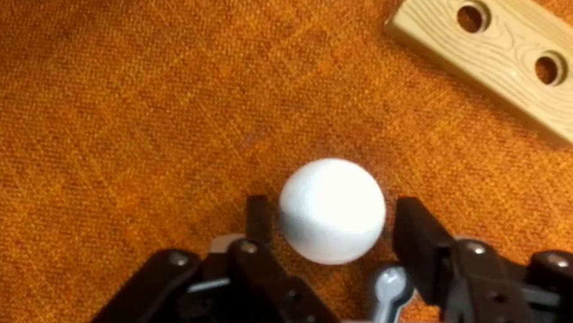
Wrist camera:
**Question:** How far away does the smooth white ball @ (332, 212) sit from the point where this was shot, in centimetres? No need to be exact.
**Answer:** Roughly 15cm.

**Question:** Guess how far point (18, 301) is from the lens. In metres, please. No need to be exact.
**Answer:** 0.17m from the camera.

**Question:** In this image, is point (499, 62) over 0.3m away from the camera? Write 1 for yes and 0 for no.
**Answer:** 0

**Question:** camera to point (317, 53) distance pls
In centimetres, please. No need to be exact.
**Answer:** Its depth is about 19cm.

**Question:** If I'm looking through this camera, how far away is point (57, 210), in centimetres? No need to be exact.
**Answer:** Roughly 17cm.

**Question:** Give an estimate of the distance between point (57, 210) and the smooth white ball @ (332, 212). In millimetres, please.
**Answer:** Roughly 106mm in a straight line.

